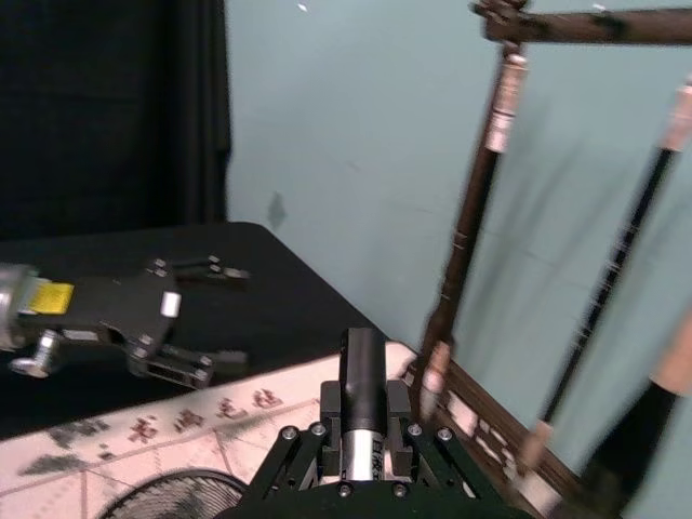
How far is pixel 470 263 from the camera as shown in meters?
0.298

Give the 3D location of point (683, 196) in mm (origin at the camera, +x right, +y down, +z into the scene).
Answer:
(221, -41, 274)

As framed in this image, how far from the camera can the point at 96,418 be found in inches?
14.49

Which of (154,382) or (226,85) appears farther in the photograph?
(226,85)

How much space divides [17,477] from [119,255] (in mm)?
370

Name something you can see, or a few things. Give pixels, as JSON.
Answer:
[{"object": "black water-based marker", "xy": [366, 368]}]

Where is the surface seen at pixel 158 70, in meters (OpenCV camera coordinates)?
(-0.376, -0.385, 0.859)

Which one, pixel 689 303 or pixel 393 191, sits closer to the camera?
pixel 689 303

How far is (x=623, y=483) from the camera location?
0.195m

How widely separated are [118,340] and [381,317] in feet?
1.080

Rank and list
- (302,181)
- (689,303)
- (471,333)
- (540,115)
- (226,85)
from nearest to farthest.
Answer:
(689,303)
(540,115)
(471,333)
(302,181)
(226,85)

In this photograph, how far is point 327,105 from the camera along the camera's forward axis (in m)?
0.590

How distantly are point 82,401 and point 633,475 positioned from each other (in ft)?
1.365

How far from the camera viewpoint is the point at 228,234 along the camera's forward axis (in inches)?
29.69

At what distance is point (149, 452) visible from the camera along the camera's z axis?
345mm

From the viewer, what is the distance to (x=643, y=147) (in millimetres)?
289

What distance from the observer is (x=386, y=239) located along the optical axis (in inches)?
20.70

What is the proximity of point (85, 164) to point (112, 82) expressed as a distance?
17.0 centimetres
